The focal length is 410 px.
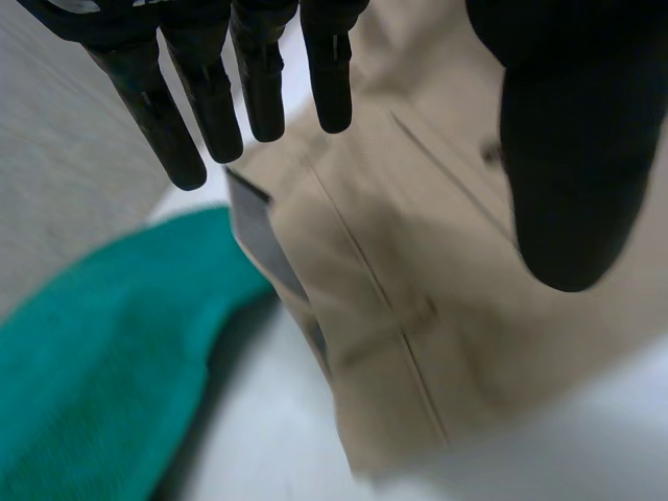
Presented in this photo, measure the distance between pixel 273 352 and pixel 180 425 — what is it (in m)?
0.072

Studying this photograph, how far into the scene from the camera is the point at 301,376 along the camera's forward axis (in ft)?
0.830

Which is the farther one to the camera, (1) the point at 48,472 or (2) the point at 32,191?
(2) the point at 32,191

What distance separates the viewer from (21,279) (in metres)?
0.588

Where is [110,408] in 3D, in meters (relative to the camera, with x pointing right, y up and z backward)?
(-0.133, -0.091, -0.240)

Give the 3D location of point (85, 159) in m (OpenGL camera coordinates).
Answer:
(-0.381, 0.145, -0.619)

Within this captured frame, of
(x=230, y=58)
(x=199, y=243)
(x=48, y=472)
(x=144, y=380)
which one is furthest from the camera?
(x=230, y=58)

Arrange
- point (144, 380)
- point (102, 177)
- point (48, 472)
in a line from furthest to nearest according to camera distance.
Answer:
point (102, 177) > point (144, 380) > point (48, 472)

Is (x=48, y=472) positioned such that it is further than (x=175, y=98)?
No

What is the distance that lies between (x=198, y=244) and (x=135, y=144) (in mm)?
413

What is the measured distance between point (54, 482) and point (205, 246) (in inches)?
7.40

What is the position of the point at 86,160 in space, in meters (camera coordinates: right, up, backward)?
(-0.380, 0.143, -0.620)

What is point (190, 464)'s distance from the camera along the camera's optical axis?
260 mm

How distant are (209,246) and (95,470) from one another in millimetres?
178

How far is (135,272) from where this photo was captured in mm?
315

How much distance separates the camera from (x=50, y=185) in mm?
596

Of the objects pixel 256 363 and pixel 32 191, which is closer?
pixel 256 363

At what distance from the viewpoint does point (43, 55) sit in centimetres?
57.3

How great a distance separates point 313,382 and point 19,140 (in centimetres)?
58.6

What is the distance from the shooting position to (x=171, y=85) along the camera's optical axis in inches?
26.90

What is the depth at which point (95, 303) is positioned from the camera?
0.283 m

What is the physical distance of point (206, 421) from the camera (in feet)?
0.904

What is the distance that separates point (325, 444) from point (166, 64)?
2.212ft
